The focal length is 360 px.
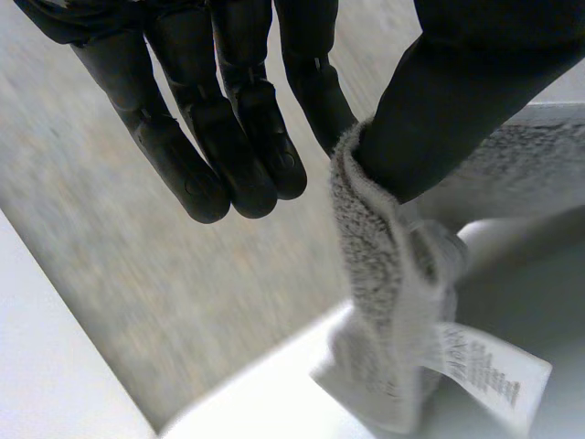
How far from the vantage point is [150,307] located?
561 mm

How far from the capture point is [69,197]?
0.55 meters

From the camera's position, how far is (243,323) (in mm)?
578

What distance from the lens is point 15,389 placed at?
371 mm

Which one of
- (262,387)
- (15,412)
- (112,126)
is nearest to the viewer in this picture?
(15,412)

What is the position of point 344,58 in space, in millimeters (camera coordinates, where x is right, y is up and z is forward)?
(90, 290, 632)

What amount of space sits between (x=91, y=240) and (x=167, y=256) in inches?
4.56

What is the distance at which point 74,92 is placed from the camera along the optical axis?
1.801 feet

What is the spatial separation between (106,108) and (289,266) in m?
0.38

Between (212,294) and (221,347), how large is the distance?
85 millimetres

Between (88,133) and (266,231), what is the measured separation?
31.5cm

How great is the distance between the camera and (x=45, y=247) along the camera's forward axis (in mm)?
536

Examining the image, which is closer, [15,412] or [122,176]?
[15,412]

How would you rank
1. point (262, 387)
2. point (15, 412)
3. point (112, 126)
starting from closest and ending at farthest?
point (15, 412)
point (262, 387)
point (112, 126)

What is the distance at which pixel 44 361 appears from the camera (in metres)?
0.43

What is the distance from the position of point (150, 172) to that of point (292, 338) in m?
0.35

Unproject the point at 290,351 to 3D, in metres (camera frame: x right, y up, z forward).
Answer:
(-0.005, -0.193, 0.535)

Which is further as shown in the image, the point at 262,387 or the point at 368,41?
the point at 368,41

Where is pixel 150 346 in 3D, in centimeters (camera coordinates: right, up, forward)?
(-22.4, -19.4, 56.0)

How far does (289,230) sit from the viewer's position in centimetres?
58.7

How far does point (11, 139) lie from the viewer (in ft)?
1.74

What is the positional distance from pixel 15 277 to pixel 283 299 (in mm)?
376

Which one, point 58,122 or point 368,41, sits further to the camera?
point 368,41
